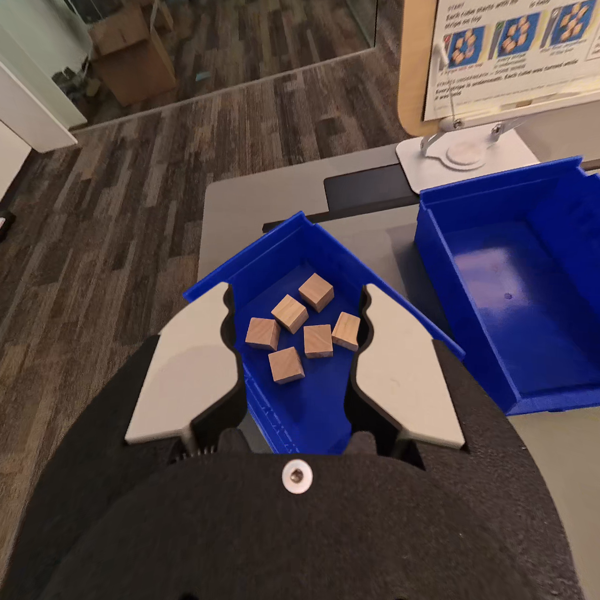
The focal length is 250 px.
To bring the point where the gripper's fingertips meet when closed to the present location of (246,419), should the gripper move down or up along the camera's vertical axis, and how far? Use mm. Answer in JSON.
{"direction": "down", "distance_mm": 180}

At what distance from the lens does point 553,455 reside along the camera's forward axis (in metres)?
0.290

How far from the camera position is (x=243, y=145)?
187.7cm

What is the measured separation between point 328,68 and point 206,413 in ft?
9.458

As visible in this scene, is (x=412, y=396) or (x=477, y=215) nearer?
(x=412, y=396)

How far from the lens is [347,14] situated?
2526 mm

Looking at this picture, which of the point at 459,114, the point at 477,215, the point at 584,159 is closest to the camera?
the point at 459,114

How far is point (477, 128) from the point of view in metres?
0.518

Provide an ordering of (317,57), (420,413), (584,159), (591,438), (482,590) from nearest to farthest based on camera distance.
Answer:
1. (482,590)
2. (420,413)
3. (591,438)
4. (584,159)
5. (317,57)

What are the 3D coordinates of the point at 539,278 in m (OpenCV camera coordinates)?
(0.359, -0.032, 0.376)

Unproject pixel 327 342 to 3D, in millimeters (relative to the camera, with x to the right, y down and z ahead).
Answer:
(38, 58, 347)

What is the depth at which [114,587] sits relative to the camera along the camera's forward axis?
0.037 meters

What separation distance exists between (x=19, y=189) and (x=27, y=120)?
1.907ft

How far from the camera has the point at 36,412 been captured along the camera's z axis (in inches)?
48.30

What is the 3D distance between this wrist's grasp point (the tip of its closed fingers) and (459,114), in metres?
0.391

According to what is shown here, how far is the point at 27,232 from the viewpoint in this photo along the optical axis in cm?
187.9

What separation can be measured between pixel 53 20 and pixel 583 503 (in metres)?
5.060

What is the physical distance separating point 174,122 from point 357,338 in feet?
9.341

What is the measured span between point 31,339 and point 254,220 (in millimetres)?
1734

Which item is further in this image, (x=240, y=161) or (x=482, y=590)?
(x=240, y=161)

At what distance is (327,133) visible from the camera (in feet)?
5.767

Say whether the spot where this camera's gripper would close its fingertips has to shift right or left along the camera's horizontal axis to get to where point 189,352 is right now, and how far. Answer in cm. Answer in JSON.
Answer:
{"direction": "left", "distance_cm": 3.5}

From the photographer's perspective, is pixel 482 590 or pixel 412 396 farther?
pixel 412 396

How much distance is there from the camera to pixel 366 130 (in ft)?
5.579

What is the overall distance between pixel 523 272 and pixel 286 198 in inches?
17.16

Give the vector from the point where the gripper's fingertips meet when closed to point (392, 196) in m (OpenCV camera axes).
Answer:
(0.182, -0.194, 0.346)

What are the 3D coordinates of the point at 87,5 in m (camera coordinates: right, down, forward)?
(-2.359, -3.272, 2.797)
